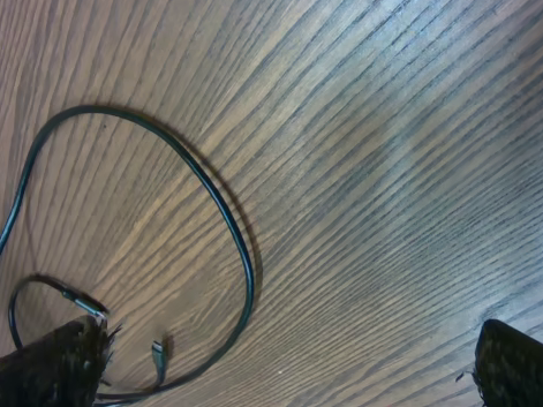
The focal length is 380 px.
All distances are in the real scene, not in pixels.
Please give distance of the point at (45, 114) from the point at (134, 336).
18.4cm
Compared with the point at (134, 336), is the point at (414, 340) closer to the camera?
yes
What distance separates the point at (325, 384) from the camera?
24.5cm
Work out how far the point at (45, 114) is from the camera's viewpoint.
26.0cm
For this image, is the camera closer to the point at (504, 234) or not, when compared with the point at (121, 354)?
yes
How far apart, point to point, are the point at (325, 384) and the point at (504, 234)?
15.2cm
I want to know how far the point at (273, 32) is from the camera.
17.1cm
